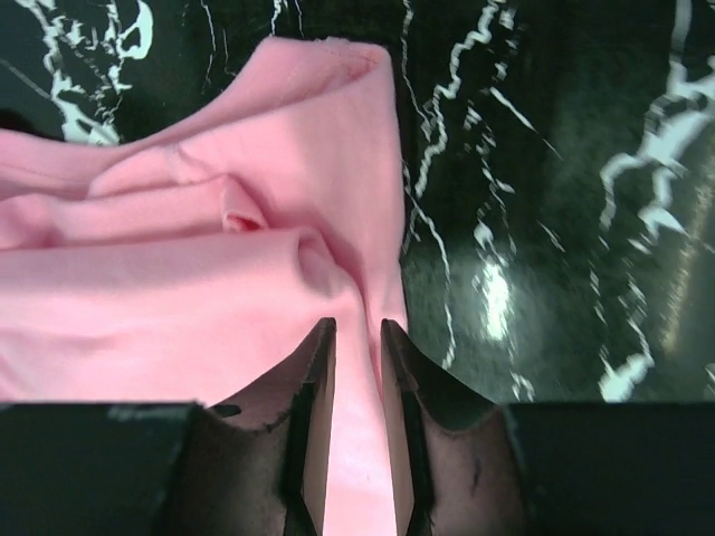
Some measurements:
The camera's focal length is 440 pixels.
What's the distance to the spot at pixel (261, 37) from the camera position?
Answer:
I'd say 6 inches.
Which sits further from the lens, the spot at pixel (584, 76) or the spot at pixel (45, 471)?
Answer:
I think the spot at pixel (584, 76).
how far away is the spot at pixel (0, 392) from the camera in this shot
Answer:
I'd say 10 inches.
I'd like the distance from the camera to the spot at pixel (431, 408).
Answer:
That's 3 inches.
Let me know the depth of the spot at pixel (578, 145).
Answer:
6 inches from the camera.
